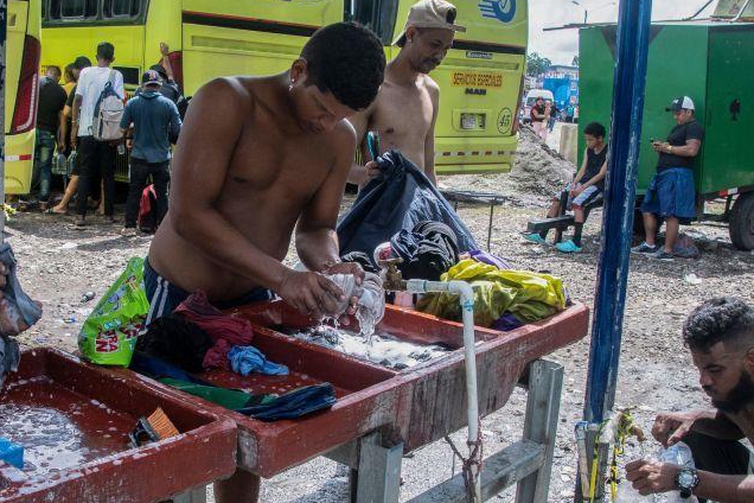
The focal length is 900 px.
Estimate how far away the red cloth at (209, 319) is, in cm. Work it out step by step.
Endpoints: (182, 302), (251, 343)
Actual size ≈ 22.7 cm
Size in pixels = √((251 - 182)² + (343 - 302)²) = 80 px
Distance from the camera = focal length · actual size / size in pixels = 900 · 22.7 / 80 = 255.4 cm
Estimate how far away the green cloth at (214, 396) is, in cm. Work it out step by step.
Endpoints: (155, 379), (269, 401)
Actual size ≈ 26.8 cm
Size in pixels = √((269 - 155)² + (401 - 379)²) = 116 px
Distance from the camera = focal length · actual size / size in pixels = 900 · 26.8 / 116 = 207.9 cm
